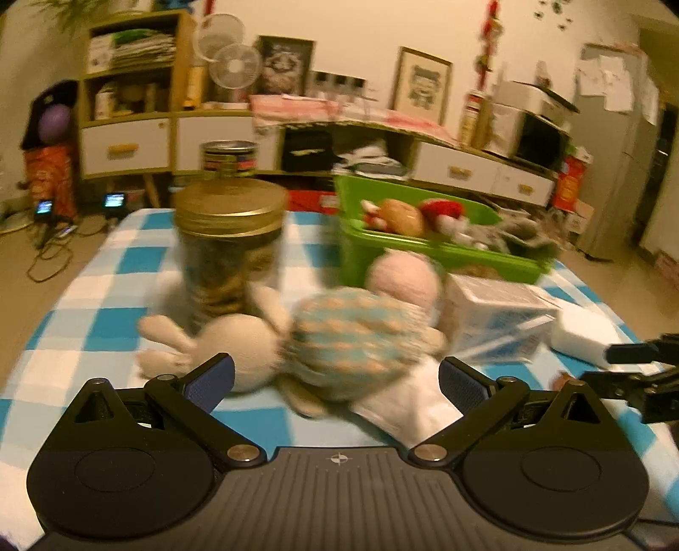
I wonder if the spot at (230, 32) is further away from the camera than the spot at (205, 187).
[1] No [2] Yes
=> 2
From this vantage point, how far off is the spot at (173, 216)?
[1] 18.8 centimeters [2] 2.9 centimeters [3] 5.4 centimeters [4] 10.0 centimeters
=> 1
What's the 3D distance the spot at (314, 332) to the spot at (230, 32)?
[1] 214.2 centimeters [2] 339.6 centimeters [3] 135.2 centimeters [4] 85.3 centimeters
=> 3
In this picture, how far from the camera is the spot at (314, 332)?
[1] 18.0 centimeters [2] 27.9 centimeters
=> 1
Which sits closer to the camera, the spot at (352, 111) or the spot at (399, 333), in this frame?
[1] the spot at (399, 333) [2] the spot at (352, 111)
=> 1
If I'm looking through this camera, how far away is the spot at (373, 43)?
[1] 65.6 centimeters [2] 112.5 centimeters
=> 2
